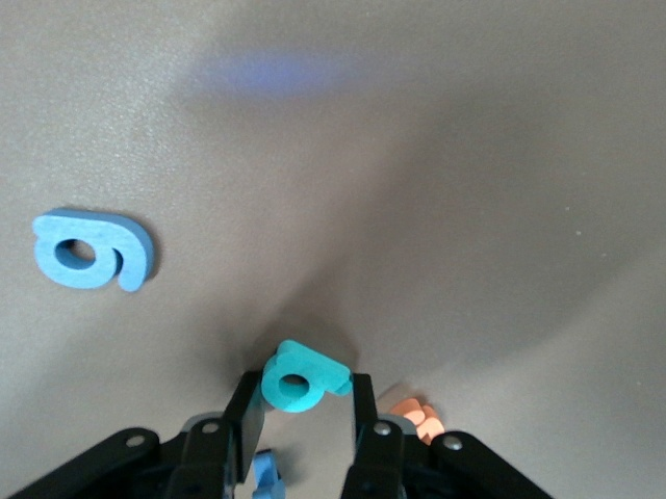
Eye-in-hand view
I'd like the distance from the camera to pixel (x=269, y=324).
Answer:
Approx. 149 millimetres.
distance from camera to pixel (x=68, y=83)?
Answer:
Approx. 116 millimetres.
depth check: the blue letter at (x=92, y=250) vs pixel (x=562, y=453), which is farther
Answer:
Pixel (x=562, y=453).
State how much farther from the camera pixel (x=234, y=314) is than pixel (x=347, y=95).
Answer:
Approx. 20 millimetres.
